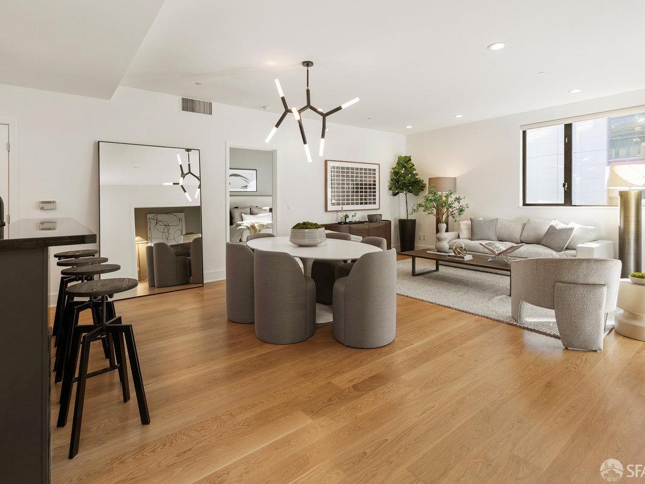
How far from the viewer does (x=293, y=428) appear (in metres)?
1.87

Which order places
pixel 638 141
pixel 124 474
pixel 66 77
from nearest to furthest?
1. pixel 124 474
2. pixel 66 77
3. pixel 638 141

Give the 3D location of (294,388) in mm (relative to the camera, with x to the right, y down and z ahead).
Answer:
(-167, 896, 2264)

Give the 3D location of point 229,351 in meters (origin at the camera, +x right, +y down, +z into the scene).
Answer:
(-0.71, 0.84, 2.83)

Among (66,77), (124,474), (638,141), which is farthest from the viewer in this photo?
(638,141)

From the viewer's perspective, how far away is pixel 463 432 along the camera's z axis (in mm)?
1801

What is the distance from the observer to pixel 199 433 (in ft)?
6.07

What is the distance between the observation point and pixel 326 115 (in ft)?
11.5

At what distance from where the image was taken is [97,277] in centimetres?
423

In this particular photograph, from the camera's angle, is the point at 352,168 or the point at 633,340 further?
the point at 352,168

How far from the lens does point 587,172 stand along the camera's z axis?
544cm

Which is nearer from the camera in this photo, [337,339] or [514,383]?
[514,383]

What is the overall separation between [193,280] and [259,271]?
2469mm

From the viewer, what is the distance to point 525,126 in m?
5.92

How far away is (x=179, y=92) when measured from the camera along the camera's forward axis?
4.76 meters

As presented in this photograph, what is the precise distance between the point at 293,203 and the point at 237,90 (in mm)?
2071

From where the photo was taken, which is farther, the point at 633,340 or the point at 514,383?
the point at 633,340

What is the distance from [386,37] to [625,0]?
5.72 ft

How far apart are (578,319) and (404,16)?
2626 millimetres

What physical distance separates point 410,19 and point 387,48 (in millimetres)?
550

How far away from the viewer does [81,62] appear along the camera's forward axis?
10.7 ft

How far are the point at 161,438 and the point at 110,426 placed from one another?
32 cm

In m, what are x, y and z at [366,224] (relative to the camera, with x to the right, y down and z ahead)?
(0.82, -0.33, 6.85)
